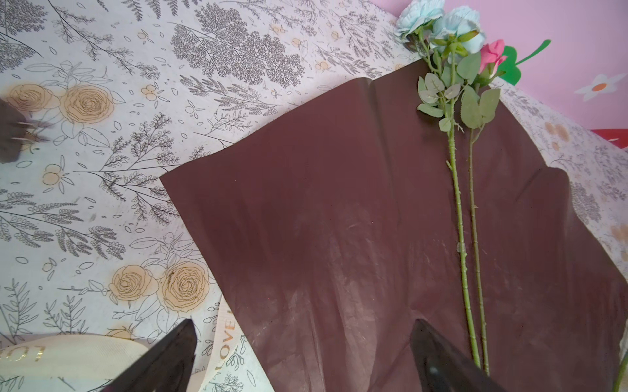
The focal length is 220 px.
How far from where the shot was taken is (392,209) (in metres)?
0.273

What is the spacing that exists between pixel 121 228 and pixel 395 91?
373 millimetres

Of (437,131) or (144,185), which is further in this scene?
(437,131)

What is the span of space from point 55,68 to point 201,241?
0.204 m

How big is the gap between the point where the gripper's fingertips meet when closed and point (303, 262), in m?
0.129

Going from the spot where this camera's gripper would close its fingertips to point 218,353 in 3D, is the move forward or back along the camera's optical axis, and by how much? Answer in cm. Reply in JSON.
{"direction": "forward", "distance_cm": 8.8}

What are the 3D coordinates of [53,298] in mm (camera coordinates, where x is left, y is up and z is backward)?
(188, -64, -162)

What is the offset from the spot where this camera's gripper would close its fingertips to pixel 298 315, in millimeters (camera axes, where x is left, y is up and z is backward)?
(6, -47, -115)

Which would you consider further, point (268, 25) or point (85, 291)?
point (268, 25)

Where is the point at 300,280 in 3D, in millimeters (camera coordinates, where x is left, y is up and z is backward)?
(5, -69, -218)

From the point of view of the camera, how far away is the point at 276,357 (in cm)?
19.5

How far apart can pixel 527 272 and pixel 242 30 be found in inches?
19.70

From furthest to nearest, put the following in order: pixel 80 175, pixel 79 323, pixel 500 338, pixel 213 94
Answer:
pixel 500 338, pixel 213 94, pixel 80 175, pixel 79 323

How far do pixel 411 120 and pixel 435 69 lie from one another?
11.6cm

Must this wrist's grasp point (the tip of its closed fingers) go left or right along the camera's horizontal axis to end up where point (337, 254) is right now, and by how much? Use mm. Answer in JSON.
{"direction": "right", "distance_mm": 35}

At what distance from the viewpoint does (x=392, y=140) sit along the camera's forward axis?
0.991 ft

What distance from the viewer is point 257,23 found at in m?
0.289

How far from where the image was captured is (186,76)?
0.786 feet

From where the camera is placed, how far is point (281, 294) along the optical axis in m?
0.209

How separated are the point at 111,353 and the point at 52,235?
0.098m

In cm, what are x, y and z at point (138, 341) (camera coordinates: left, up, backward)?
(13.0, -9.9, -17.0)

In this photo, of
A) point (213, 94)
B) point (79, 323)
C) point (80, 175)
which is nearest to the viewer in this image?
point (79, 323)

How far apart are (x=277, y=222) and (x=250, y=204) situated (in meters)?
0.032

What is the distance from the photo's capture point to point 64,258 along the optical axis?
0.170 m

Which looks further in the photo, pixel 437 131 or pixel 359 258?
pixel 437 131

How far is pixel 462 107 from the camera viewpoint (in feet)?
1.146

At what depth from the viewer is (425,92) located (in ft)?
1.141
